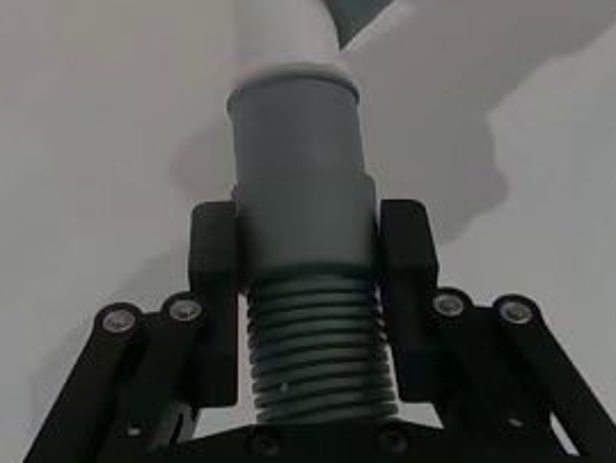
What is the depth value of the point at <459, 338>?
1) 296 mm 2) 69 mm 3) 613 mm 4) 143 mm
4) 143 mm
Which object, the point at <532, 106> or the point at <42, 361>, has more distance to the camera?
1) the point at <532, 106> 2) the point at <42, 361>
1) the point at <532, 106>
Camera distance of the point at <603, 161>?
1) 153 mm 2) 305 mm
2) 305 mm
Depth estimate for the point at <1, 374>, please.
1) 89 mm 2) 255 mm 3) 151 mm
2) 255 mm
